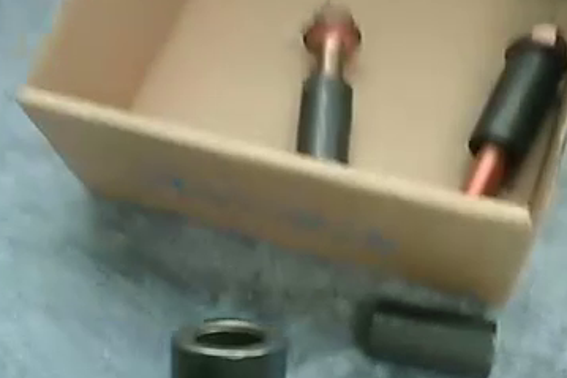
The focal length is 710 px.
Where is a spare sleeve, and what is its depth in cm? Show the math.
Location: (428, 337)
Edges: (354, 326), (494, 350)
Size in pixels = √((494 - 354)² + (350 - 326)²) = 142 px
Physical size ≈ 4.4 cm
Distance from the camera = focal length × physical size / size in pixels = 710 × 4.4 / 142 = 22.0 cm
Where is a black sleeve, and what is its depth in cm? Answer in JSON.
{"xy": [228, 366], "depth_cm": 10.3}
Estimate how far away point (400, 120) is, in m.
0.25
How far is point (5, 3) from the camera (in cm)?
30.7
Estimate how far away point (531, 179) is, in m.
0.23
